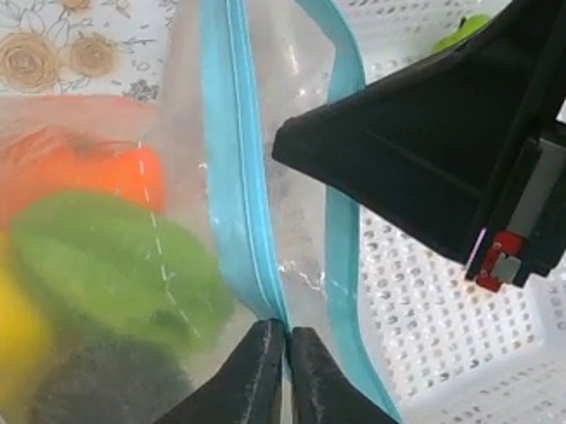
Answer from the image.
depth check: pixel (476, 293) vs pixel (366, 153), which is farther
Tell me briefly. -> Of pixel (476, 293) and pixel (366, 153), the one farther from the camera is pixel (476, 293).
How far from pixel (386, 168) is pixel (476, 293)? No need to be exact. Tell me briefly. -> Measured point to point, pixel (476, 293) and pixel (386, 168) are 36 cm apart.
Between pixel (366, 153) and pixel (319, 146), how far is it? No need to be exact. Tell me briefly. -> The straight-line distance between pixel (319, 146) and pixel (366, 153) is 2 cm.
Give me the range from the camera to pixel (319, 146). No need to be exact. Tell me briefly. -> Measured from the camera, pixel (319, 146) is 23 cm away.
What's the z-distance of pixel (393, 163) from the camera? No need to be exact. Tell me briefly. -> The camera sees pixel (393, 163) at a depth of 22 cm.
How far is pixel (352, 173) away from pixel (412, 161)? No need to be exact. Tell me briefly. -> Going straight from pixel (352, 173) to pixel (412, 161) covers 2 cm.
